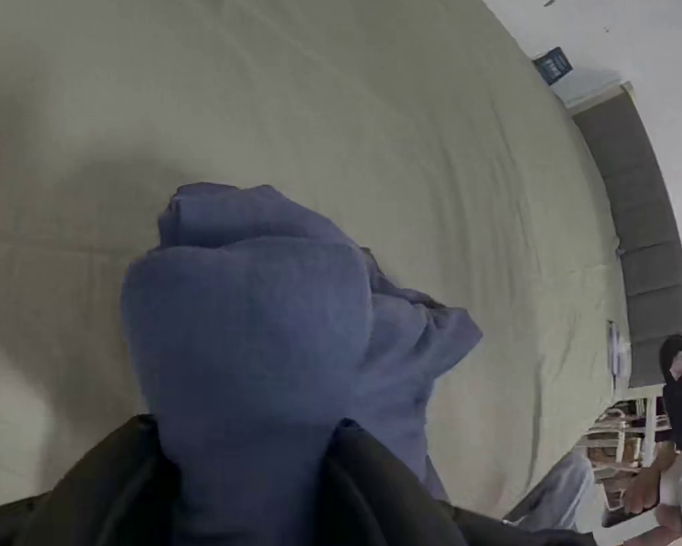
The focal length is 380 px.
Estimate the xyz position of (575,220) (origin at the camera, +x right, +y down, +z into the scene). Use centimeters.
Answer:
(55.0, -10.6, 78.9)

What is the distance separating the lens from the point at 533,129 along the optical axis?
69.3 cm

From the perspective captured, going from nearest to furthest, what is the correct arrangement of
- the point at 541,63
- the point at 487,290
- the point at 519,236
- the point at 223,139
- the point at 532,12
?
the point at 223,139, the point at 487,290, the point at 519,236, the point at 532,12, the point at 541,63

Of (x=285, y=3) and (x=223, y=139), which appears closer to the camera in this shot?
(x=223, y=139)

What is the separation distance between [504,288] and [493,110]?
27.8cm

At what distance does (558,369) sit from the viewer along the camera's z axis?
525 millimetres

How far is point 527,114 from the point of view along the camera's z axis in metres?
0.696

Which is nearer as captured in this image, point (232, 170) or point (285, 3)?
point (232, 170)

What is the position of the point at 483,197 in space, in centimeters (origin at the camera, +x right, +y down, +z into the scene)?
(15.2, -7.6, 38.7)

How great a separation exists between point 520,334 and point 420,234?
222 mm

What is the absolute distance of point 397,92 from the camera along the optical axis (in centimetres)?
31.2

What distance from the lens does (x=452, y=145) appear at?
36.4 cm

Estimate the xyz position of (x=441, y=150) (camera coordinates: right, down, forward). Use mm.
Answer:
(98, -111, 343)

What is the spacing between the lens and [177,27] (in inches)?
6.69

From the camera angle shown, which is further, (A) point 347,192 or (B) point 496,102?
(B) point 496,102

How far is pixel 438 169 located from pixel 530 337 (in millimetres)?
250

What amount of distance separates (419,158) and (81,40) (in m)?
0.261

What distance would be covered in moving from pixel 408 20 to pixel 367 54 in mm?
157

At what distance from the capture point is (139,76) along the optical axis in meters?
0.154

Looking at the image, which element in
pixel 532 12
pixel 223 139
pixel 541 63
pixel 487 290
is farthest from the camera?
pixel 541 63

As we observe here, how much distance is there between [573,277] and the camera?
665 millimetres

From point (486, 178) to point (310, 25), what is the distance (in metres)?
0.253

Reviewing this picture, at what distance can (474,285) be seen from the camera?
33.9 cm
